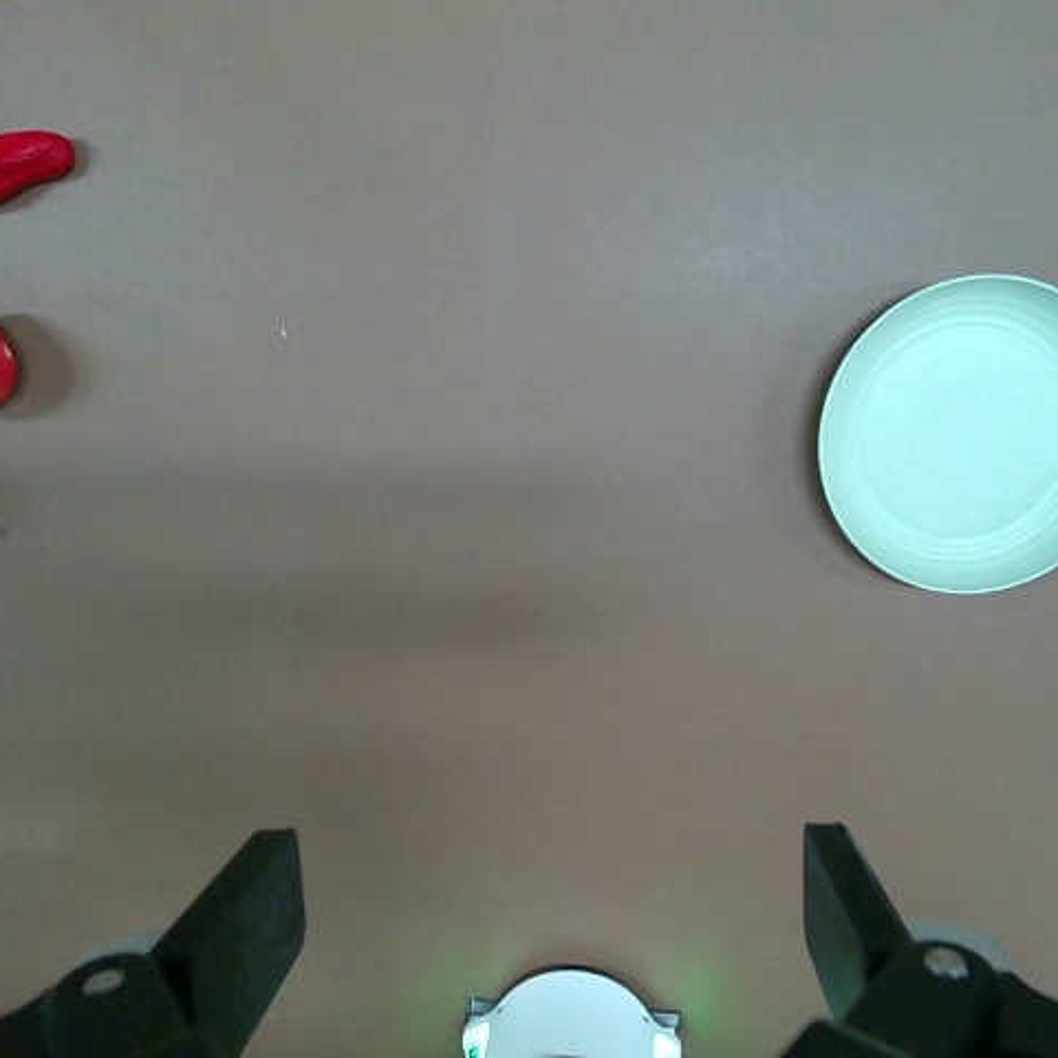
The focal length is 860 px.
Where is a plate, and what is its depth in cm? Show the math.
Pixel: (979, 419)
Endpoints: (978, 276), (978, 591)
Apparent size = 591 - 276 = 315 px
Real size ≈ 22.6 cm
Distance from the camera = focal length × real size / apparent size = 860 × 22.6 / 315 = 61.7 cm
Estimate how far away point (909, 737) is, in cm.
67.4
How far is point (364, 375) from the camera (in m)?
0.621
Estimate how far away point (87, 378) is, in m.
0.625
